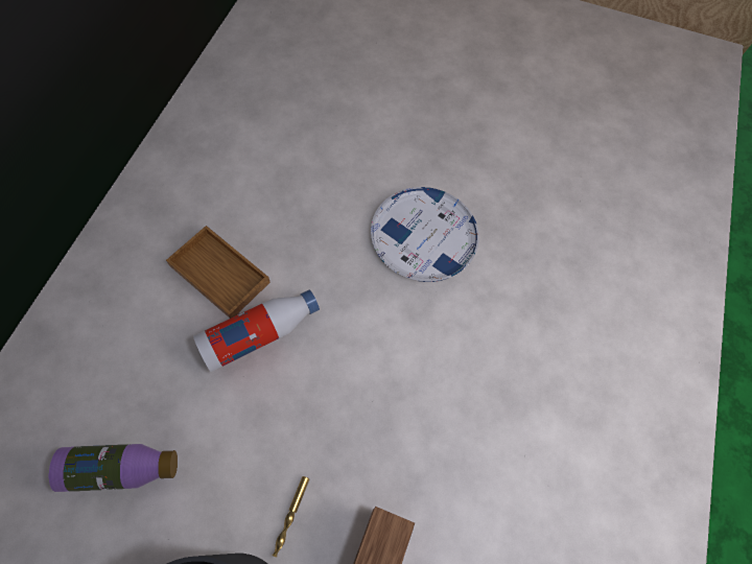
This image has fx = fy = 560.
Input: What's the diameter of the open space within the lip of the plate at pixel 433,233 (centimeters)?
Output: approx. 15 cm
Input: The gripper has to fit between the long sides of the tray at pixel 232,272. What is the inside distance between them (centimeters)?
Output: approx. 6 cm
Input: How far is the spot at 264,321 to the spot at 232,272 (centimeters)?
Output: approx. 11 cm
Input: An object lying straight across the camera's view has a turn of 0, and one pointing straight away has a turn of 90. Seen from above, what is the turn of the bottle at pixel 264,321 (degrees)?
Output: approx. 30°
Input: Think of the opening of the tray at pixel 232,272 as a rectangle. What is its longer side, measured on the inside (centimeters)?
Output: approx. 11 cm
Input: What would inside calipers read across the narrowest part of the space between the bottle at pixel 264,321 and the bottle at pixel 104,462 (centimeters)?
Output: approx. 10 cm
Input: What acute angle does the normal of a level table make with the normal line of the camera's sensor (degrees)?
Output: approx. 25°
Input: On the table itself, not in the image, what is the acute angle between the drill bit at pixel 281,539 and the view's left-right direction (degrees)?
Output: approx. 70°
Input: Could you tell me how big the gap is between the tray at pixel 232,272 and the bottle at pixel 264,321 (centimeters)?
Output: approx. 1 cm
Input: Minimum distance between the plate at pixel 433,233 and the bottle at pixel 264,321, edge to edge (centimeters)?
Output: approx. 11 cm
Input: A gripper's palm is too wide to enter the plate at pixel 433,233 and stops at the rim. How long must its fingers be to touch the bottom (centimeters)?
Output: approx. 1 cm
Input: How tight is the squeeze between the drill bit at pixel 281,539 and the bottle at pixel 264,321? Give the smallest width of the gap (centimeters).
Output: approx. 16 cm
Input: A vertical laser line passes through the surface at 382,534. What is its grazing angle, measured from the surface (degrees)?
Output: approx. 90°
